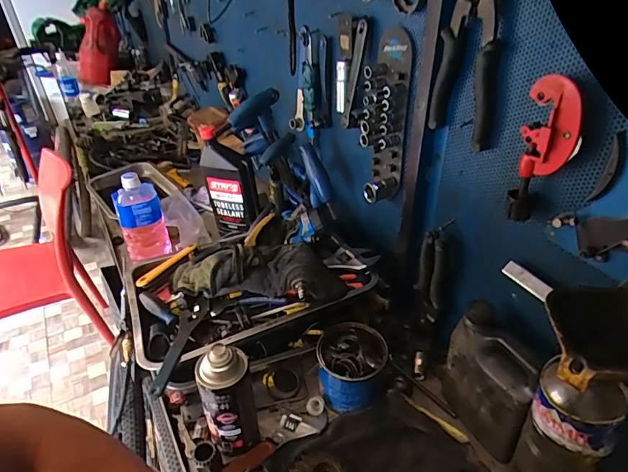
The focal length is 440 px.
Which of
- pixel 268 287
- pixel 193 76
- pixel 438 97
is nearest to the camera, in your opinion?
pixel 438 97

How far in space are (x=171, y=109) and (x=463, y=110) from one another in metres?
1.231

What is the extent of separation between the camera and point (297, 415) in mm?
647

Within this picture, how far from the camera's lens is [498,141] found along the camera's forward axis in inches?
20.23

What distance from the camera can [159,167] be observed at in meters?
1.276

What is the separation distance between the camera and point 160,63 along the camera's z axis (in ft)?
5.648

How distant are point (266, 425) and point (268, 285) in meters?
0.205

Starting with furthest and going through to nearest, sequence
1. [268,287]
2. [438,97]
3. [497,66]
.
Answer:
[268,287] → [438,97] → [497,66]

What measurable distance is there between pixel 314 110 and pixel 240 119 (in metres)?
0.145

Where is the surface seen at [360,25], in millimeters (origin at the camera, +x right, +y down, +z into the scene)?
(66, -300, 632)

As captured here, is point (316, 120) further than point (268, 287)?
Yes

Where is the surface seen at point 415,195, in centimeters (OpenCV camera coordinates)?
(15.1, -6.0, 66.1)

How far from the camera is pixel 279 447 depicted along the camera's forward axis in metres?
0.606

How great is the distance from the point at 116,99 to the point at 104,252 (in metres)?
1.027

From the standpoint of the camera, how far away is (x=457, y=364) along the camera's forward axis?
0.600 meters

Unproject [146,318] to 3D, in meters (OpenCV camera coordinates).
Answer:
(-0.270, 0.133, 0.711)

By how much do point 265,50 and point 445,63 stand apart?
62.4 cm

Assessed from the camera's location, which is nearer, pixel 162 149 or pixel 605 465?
pixel 605 465

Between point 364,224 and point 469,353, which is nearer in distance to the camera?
point 469,353

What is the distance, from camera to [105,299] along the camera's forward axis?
2.152 m

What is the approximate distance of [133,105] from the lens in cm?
162.4

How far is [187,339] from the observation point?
2.143 feet

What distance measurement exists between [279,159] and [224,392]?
55.7 centimetres
